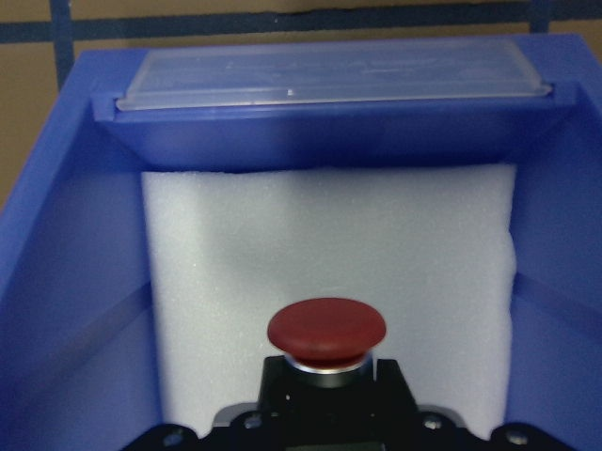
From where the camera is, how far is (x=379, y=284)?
0.208 m

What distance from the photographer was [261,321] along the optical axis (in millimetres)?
212

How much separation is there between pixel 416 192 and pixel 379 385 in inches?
3.88

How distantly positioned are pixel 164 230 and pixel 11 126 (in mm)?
106

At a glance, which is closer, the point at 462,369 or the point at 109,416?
the point at 109,416

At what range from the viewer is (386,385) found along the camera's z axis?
13.1 centimetres

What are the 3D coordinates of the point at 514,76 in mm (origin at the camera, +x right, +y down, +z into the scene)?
(78, -56, 162)

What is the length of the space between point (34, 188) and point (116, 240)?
47 mm

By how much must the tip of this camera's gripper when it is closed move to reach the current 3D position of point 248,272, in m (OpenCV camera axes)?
(-0.038, -0.036, 0.047)

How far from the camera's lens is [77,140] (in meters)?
0.149

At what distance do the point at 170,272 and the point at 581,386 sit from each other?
0.179 m

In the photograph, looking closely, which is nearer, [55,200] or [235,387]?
[55,200]

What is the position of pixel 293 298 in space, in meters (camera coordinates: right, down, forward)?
(-0.005, 0.034, 0.210)

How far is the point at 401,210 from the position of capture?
20.2 cm

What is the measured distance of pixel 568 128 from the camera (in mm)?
164

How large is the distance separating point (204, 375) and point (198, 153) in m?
0.109

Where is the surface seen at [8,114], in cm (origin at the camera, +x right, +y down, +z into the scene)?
(-15.3, -5.9, 22.6)

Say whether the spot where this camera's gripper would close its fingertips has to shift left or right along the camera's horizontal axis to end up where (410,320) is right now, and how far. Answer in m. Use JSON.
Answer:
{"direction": "right", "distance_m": 0.039}

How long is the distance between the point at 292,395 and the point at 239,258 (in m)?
0.090

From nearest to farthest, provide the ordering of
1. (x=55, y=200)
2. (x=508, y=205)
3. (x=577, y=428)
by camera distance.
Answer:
(x=55, y=200) → (x=577, y=428) → (x=508, y=205)

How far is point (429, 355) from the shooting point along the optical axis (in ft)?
0.702

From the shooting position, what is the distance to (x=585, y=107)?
0.153 metres

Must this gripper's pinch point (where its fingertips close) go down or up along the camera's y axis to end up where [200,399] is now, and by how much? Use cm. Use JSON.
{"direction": "down", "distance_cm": 2.9}

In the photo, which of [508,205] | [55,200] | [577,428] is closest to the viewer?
[55,200]

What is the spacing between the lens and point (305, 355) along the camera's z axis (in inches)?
5.41

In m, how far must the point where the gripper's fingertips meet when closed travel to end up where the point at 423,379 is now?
0.075
